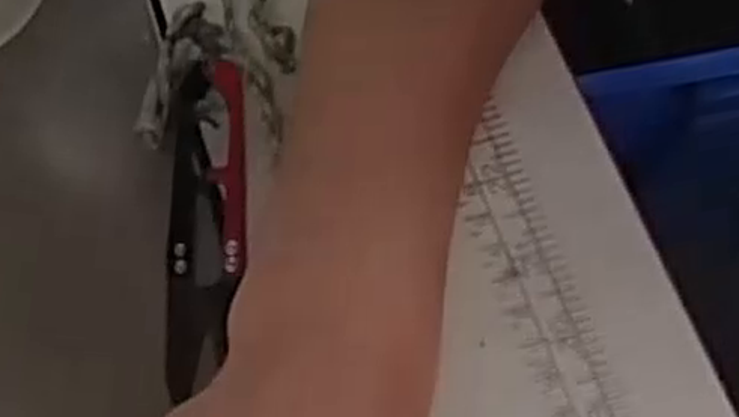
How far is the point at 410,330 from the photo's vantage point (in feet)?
0.90

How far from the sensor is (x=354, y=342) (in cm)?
27.1

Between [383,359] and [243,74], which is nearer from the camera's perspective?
[383,359]

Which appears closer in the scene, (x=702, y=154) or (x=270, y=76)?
(x=270, y=76)

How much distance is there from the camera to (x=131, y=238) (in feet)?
1.53

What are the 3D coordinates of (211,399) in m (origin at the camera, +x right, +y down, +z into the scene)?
(-0.039, 0.047, 0.278)

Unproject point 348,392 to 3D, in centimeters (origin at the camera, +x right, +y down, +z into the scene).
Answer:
(-0.5, 4.2, 26.3)

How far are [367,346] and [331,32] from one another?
9.7 cm

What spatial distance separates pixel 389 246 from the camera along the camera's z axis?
28.6 cm

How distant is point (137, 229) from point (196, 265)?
5.85 inches

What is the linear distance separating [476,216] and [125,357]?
21.0 cm

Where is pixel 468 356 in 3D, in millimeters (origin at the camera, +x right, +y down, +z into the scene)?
(27, 41, 319)

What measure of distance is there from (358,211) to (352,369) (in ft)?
0.15

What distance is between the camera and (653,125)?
31.36 inches

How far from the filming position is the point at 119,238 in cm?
46.4

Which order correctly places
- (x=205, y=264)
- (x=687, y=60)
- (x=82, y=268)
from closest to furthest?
(x=205, y=264) < (x=82, y=268) < (x=687, y=60)

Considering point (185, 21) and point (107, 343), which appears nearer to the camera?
point (185, 21)

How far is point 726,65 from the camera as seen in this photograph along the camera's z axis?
2.540ft

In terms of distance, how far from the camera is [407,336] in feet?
0.90

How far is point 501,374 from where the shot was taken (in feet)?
1.04

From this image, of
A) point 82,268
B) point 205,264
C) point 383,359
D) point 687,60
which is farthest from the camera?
point 687,60

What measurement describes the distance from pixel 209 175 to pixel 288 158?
2.6 centimetres

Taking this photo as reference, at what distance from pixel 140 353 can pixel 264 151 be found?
7.24 inches
